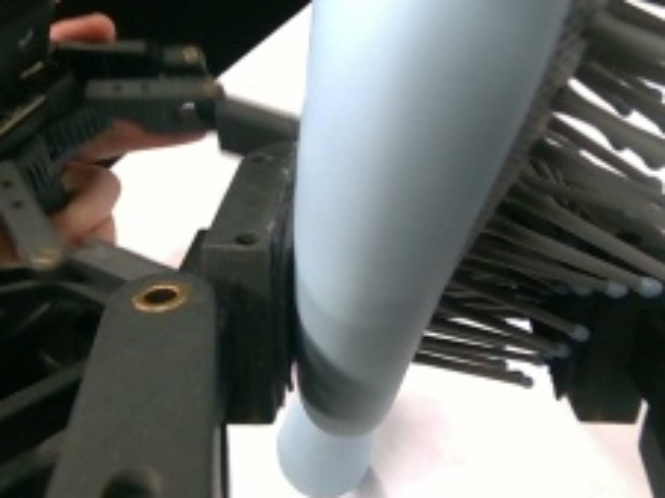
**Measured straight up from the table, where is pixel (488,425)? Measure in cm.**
~0.0 cm

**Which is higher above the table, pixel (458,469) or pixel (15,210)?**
Pixel (15,210)

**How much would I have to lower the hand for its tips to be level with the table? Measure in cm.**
~12.1 cm

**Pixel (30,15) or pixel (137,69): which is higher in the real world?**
Pixel (30,15)

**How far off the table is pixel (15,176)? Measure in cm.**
~12.9 cm

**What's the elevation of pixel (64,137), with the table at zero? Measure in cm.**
~12.2 cm

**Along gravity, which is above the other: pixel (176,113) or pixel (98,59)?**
Pixel (98,59)

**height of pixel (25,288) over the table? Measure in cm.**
~11.6 cm

